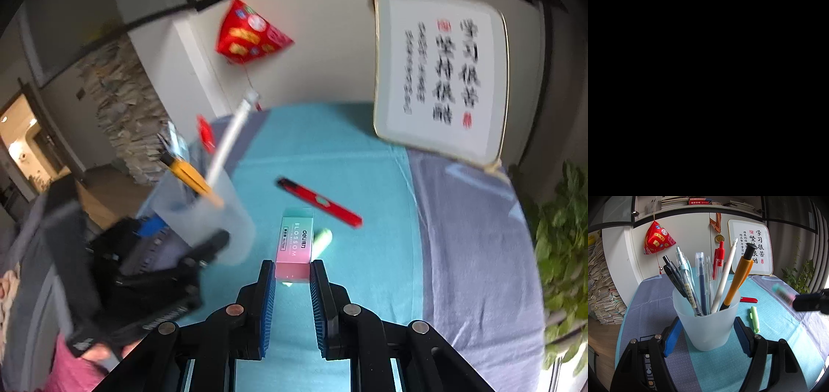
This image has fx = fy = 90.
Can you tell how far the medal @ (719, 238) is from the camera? Approximately 53.5 centimeters.
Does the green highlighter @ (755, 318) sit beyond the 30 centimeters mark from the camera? Nope.
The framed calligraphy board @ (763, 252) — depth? Approximately 30.6 centimeters.
